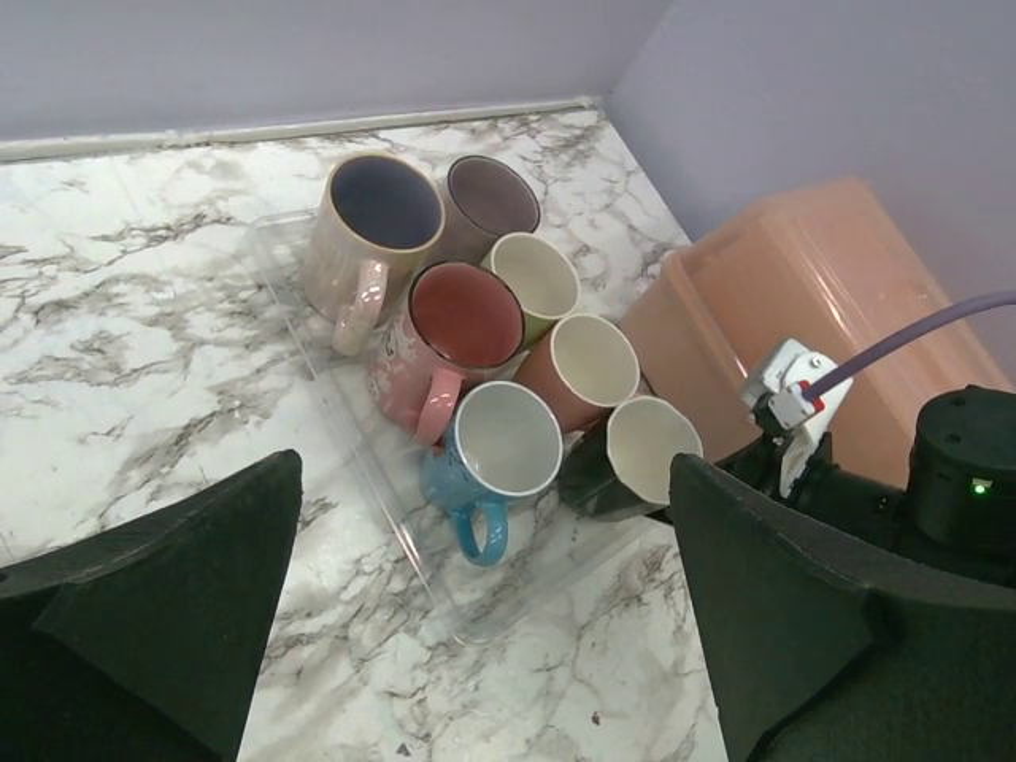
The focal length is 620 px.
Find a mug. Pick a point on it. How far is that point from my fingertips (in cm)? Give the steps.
Where the fingertips would meet: pixel (485, 467), depth ≈ 14.9 cm
Mug: pixel (496, 459), depth ≈ 44.1 cm
Forward = object depth - fingertip depth = 44.1 - 14.9 = 29.2 cm
Right of the fingertips ≈ -0.6 cm
Down from the fingertips ≈ 3.1 cm
Total distance = sqrt(forward^2 + right^2 + down^2) = sqrt(29.2^2 + (-0.6)^2 + 3.1^2) = 29.4 cm
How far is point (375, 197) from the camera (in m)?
0.45
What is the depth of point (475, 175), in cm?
54.0
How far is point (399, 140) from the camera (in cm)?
63.7
